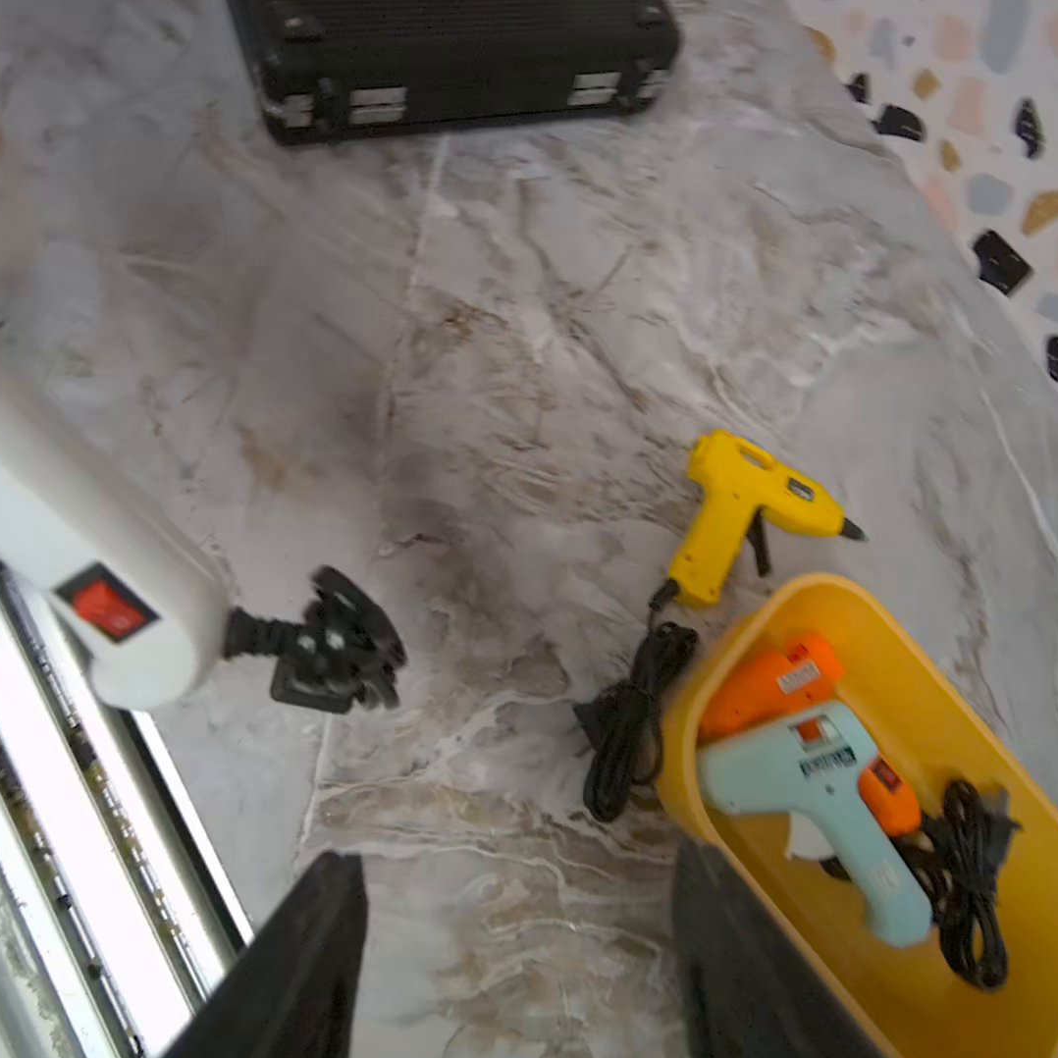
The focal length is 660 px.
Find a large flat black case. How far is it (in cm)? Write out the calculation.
Position in the image: (441, 12)
Opposite edges: (236, 33), (679, 33)
Span in pixels = 679 - 236 = 443 px
True span: about 29.6 cm
Depth = focal length * true span / span in pixels = 660 * 29.6 / 443 = 44.1 cm
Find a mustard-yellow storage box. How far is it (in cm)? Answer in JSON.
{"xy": [1023, 1023], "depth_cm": 34.4}
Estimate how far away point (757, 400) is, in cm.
47.3
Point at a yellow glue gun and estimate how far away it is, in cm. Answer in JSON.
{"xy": [735, 512], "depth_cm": 41.1}
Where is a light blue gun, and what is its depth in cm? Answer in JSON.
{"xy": [828, 787], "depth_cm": 34.3}
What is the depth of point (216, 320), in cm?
38.0
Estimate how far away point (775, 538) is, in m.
0.444
